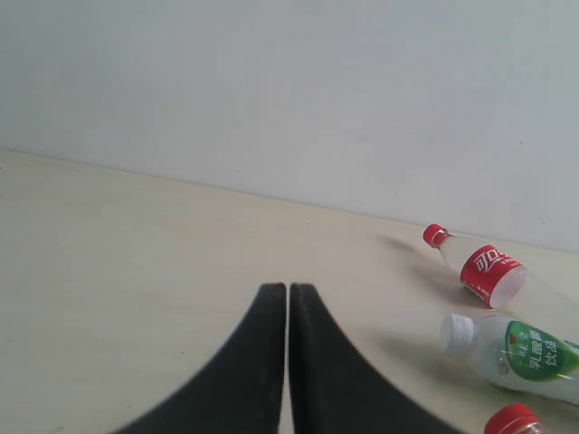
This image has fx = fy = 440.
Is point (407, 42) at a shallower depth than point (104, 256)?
Nope

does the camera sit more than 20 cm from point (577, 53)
Yep

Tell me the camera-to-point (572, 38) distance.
60.0 cm

